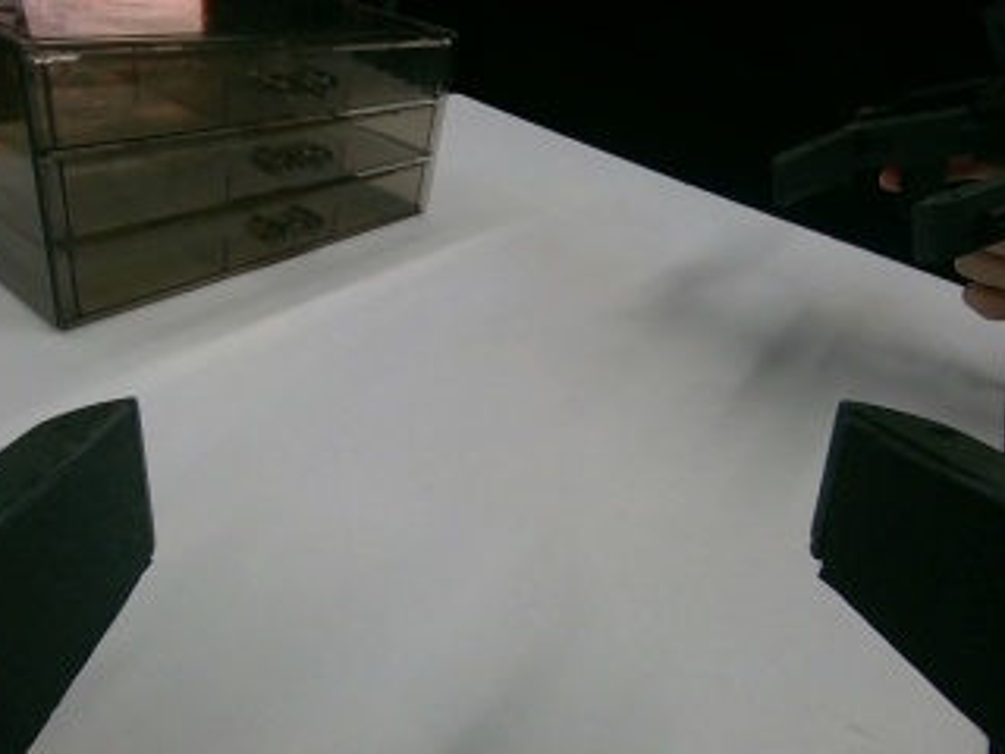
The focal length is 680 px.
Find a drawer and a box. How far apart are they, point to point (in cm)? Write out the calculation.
Drawer: pixel (155, 259), depth ≈ 28.7 cm
Box: pixel (155, 142), depth ≈ 26.1 cm
Offset across the image ≈ 4.1 cm
Depth offset = 28.7 − 26.1 = 2.6 cm
Straight-line distance = √(offset across the image² + depth offset²) = √(4.1² + 2.6²) = 4.9 cm
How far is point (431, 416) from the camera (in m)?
0.275
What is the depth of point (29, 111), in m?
0.220
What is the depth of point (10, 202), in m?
0.250
